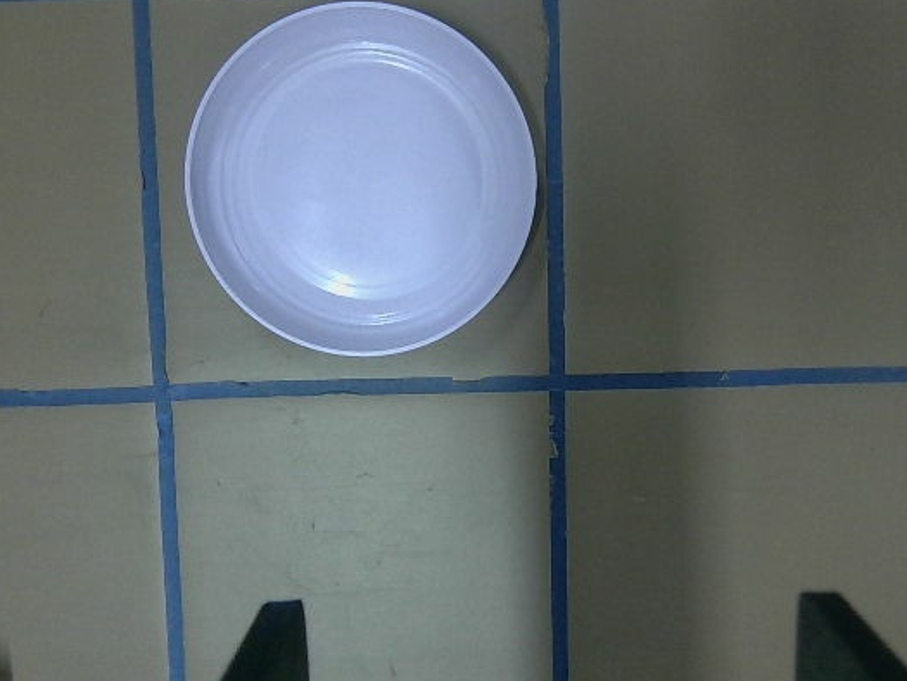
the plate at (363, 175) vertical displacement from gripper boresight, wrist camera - 11.1cm up.
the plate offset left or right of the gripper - 8.8cm to the left.
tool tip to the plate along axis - 33.4cm.
